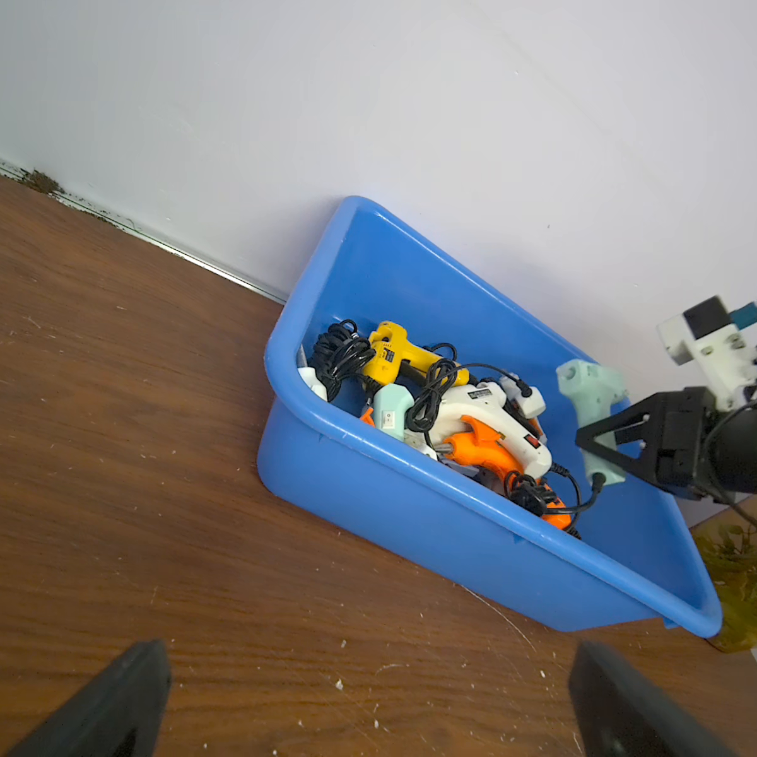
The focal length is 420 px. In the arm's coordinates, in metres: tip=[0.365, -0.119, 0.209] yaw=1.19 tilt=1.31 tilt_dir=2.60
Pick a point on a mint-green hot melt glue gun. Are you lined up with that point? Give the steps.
Mint-green hot melt glue gun: pixel (593, 393)
Going straight down, the gripper lands: below the picture
Gap right in the picture ≈ 0.282 m
Gap up in the picture ≈ 0.269 m
Picture right, in the arm's axes = (cos(yaw), sin(yaw)) = (cos(1.19), sin(1.19)) = (0.372, 0.928)
Picture up, in the arm's axes = (-sin(yaw), cos(yaw)) = (-0.928, 0.372)
Move = gap right × picture right + gap up × picture up = 0.282 × (0.372, 0.928) + 0.269 × (-0.928, 0.372) = (-0.145, 0.362) m
Target = tip + move = (0.365, -0.119) + (-0.145, 0.362) = (0.220, 0.243) m
Length of the move = √((-0.145)² + 0.362²) = 0.390 m
Lined up (within 0.02 m)? 0.390 ≥ 0.02, so no
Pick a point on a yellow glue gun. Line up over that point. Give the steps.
Yellow glue gun: pixel (393, 358)
Going straight down, the gripper lands: below the picture
Gap right in the picture ≈ 0.105 m
Gap up in the picture ≈ 0.291 m
Picture right, in the arm's axes = (cos(yaw), sin(yaw)) = (cos(1.19), sin(1.19)) = (0.372, 0.928)
Picture up, in the arm's axes = (-sin(yaw), cos(yaw)) = (-0.928, 0.372)
Move = gap right × picture right + gap up × picture up = 0.105 × (0.372, 0.928) + 0.291 × (-0.928, 0.372) = (-0.231, 0.206) m
Target = tip + move = (0.365, -0.119) + (-0.231, 0.206) = (0.134, 0.087) m
Length of the move = √((-0.231)² + 0.206²) = 0.310 m
Lined up to begin with (within 0.02 m)? 0.310 ≥ 0.02, so no
